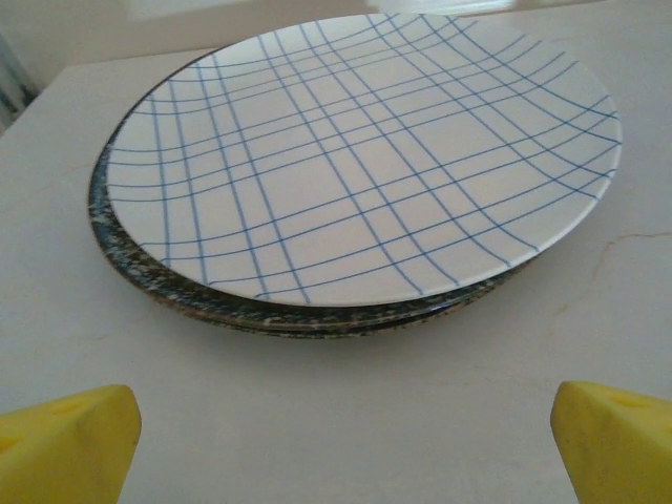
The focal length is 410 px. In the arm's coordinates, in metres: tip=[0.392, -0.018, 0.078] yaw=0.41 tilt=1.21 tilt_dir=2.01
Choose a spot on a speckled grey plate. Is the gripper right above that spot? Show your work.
Speckled grey plate: pixel (138, 263)
Spot straight below the gripper: (359, 481)
Offset right in the picture ≈ -0.091 m
Offset up in the picture ≈ 0.081 m
Picture right, in the arm's axes = (cos(yaw), sin(yaw)) = (cos(0.41), sin(0.41)) = (0.917, 0.399)
Picture up, in the arm's axes = (-sin(yaw), cos(yaw)) = (-0.399, 0.917)
Move = offset right × picture right + offset up × picture up = -0.091 × (0.917, 0.399) + 0.081 × (-0.399, 0.917) = (-0.116, 0.038) m
Target = tip + move = (0.392, -0.018) + (-0.116, 0.038) = (0.276, 0.020) m
Distance to move = √((-0.116)² + 0.038²) = 0.122 m
Lined up (within 0.02 m)? 0.122 ≥ 0.02, so no
